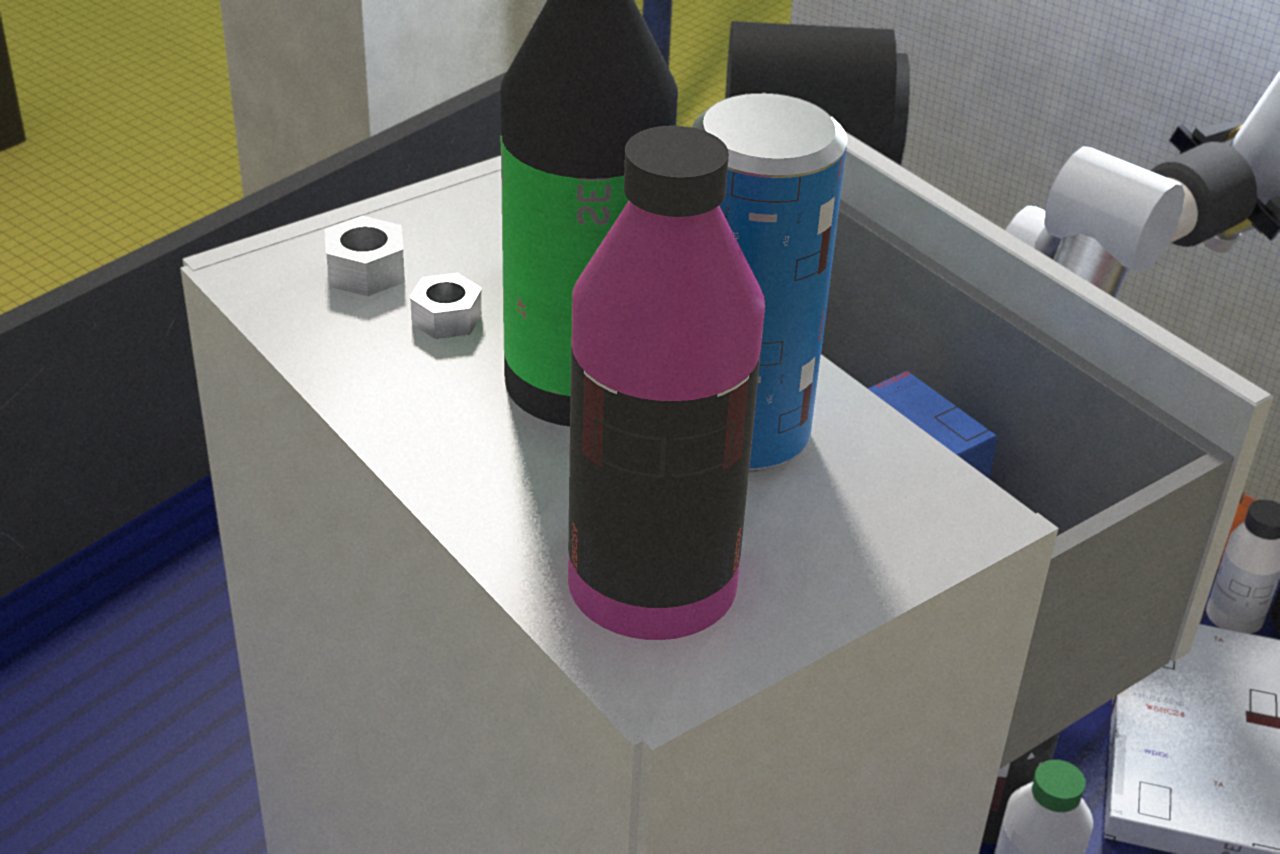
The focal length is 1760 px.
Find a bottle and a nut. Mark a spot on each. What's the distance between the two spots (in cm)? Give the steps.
Bottle: at (1248, 571), depth ≈ 129.2 cm
Nut: at (365, 256), depth ≈ 73.6 cm
Offset in the image plane ≈ 58.9 cm
Depth offset = 129.2 - 73.6 = 55.6 cm
Straight-line distance = sqrt(offset in the image plane^2 + depth offset^2) = sqrt(58.9^2 + 55.6^2) = 81.0 cm
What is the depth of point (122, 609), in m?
1.306
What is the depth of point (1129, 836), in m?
1.165
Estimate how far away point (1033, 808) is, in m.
1.068
